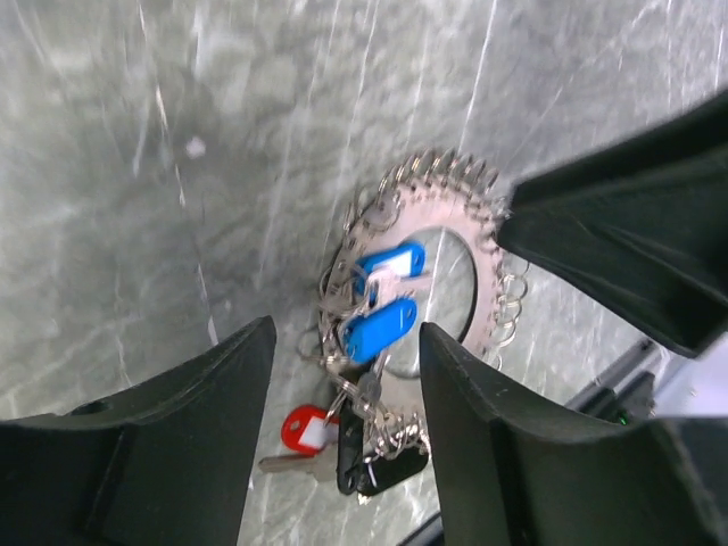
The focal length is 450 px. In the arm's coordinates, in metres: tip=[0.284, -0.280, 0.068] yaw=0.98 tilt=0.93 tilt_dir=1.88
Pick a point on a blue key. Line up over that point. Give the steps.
Blue key: at (370, 334)
Going straight down, the gripper lands at: (268, 297)
Gap right in the image ≈ 0.047 m
Gap up in the image ≈ -0.023 m
Image right, in the arm's axes = (cos(yaw), sin(yaw)) = (cos(0.98), sin(0.98)) = (0.557, 0.830)
Image up, in the arm's axes = (-sin(yaw), cos(yaw)) = (-0.830, 0.557)
Move = gap right · image right + gap up · image up = 0.047 · (0.557, 0.830) + (-0.023) · (-0.830, 0.557) = (0.045, 0.026) m
Target = tip + move = (0.284, -0.280) + (0.045, 0.026) = (0.329, -0.254) m
Length of the move = √(0.045² + 0.026²) = 0.052 m
Lined up before moving (within 0.02 m)? 0.052 ≥ 0.02, so no
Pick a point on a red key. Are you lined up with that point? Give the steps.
Red key: at (304, 432)
Going straight down, the gripper lands at: (268, 297)
Gap right in the image ≈ 0.017 m
Gap up in the image ≈ -0.070 m
Image right, in the arm's axes = (cos(yaw), sin(yaw)) = (cos(0.98), sin(0.98)) = (0.557, 0.830)
Image up, in the arm's axes = (-sin(yaw), cos(yaw)) = (-0.830, 0.557)
Move = gap right · image right + gap up · image up = 0.017 · (0.557, 0.830) + (-0.070) · (-0.830, 0.557) = (0.068, -0.025) m
Target = tip + move = (0.284, -0.280) + (0.068, -0.025) = (0.352, -0.305) m
Length of the move = √(0.068² + (-0.025)²) = 0.072 m
Lined up (within 0.02 m)? 0.072 ≥ 0.02, so no
